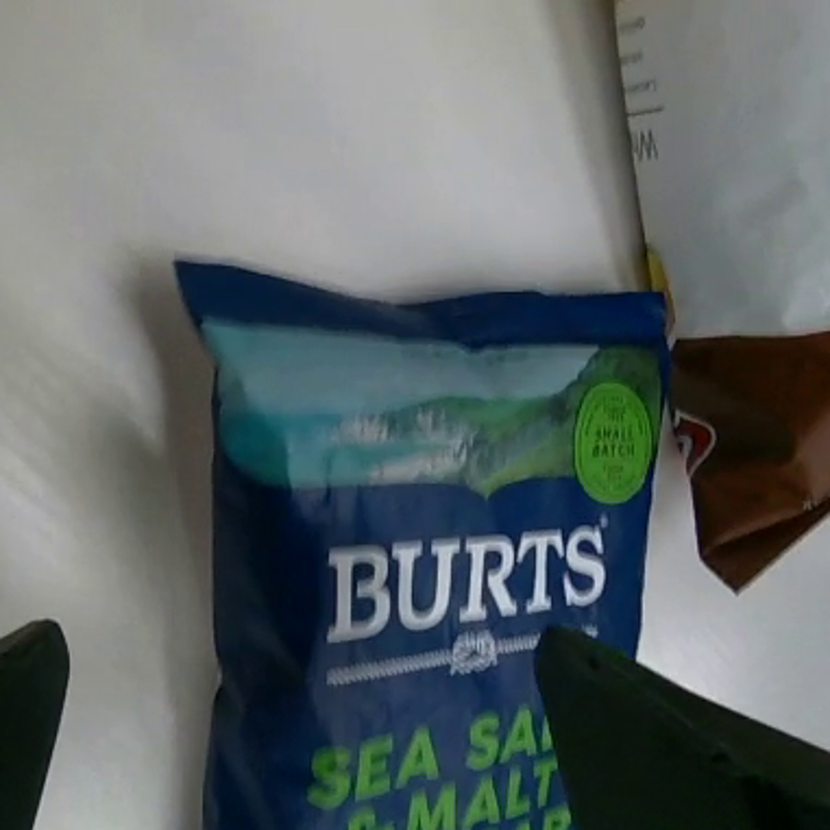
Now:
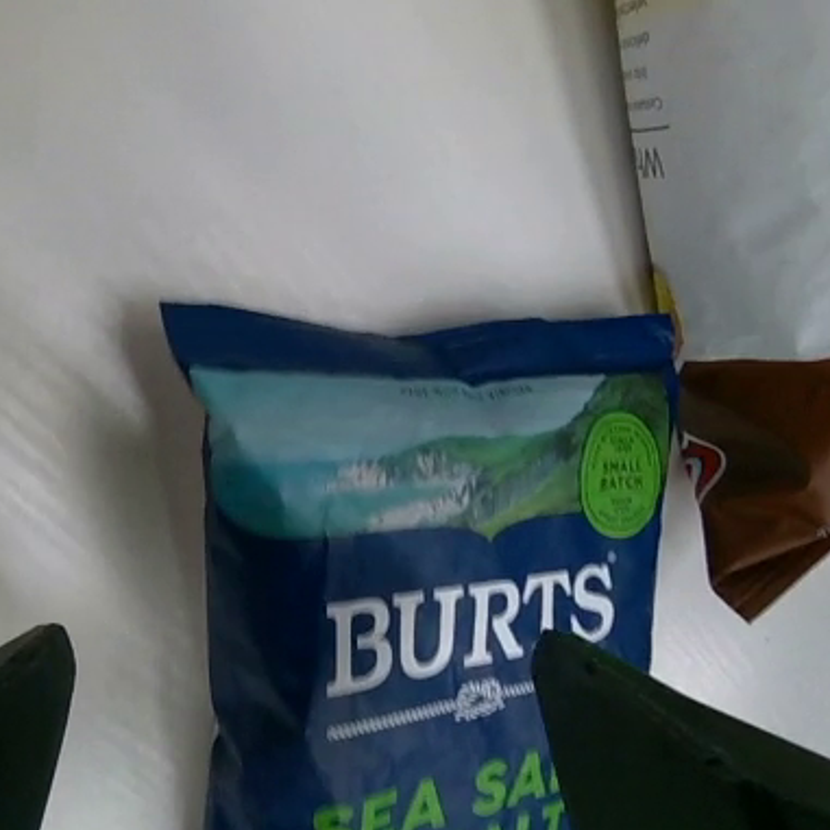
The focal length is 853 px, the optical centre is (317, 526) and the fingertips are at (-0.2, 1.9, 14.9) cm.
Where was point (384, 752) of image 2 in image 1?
[381, 699]
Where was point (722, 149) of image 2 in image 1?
[713, 129]
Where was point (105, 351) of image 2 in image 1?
[117, 316]
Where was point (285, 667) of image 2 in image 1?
[288, 612]
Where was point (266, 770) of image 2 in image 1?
[268, 712]
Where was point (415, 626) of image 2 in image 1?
[412, 577]
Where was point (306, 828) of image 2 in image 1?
[304, 771]
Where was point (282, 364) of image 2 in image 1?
[290, 322]
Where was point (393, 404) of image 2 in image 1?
[395, 363]
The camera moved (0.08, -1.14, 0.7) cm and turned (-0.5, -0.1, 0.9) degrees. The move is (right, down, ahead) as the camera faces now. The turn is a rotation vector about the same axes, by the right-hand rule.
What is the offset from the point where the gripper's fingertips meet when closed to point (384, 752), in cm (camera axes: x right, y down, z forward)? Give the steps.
Match in image 1: (381, 699)
Lens distortion: small
Without the rotation = (381, 699) rotated by (0.5, 0.1, -0.9) degrees = (385, 690)
Shift in y = 690 - 752 = -62 px
Pixels from centre = 690 - 526 = 164 px
Depth = (focal length * move down - pixels from centre * move ahead) / shift = (853 * (-1.14) - 164 * 0.7) / (-62) = (-972.42 - 114.8) / (-62) = -1087.22 / (-62) = 17.5 cm
Right of the camera = (x - centre x) * depth / focal length = (384 - 317) * 17.5 / 853 = 1.4 cm
Down from the camera = (y - centre y) * depth / focal length = (752 - 526) * 17.5 / 853 = 4.6 cm
Offset = (right, down, depth) - fingertips = (1.4, 4.6, 17.5) - (-0.2, 1.9, 14.9) = (1.6, 2.7, 2.6) cm
Would closing now pinch that exact spot? no
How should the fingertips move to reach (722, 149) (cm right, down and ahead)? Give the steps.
Match in image 1: (713, 129)
Lens distortion: small
Without the rotation = (713, 129) rotated by (0.5, 0.1, -0.9) degrees = (710, 113)
Shift in y = 113 - 149 = -36 px
Pixels from centre = 113 - 526 = -413 px
Depth = (focal length * move down - pixels from centre * move ahead) / shift = (853 * (-1.14) - (-413) * 0.7) / (-36) = (-972.42 - (-289.1)) / (-36) = -683.32 / (-36) = 19.0 cm
Right of the camera ~ 9.2 cm
Down from the camera ~ -8.5 cm
Offset = (right, down, depth) - fingertips = (9.2, -8.5, 19.0) - (-0.2, 1.9, 14.9) = (9.4, -10.4, 4.1) cm
Would closing now pinch that exact spot? no
